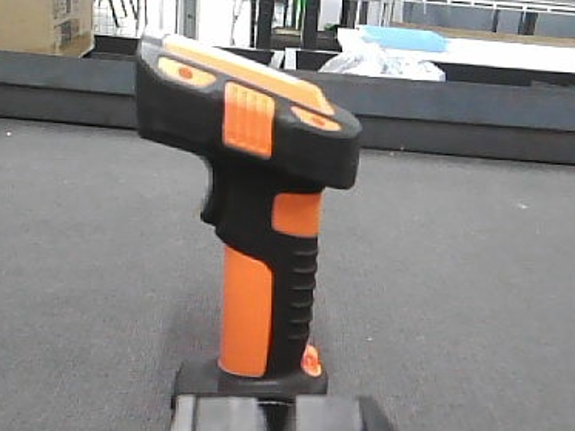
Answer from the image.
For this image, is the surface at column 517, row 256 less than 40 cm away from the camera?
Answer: no
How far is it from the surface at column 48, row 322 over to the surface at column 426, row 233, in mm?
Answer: around 345 mm
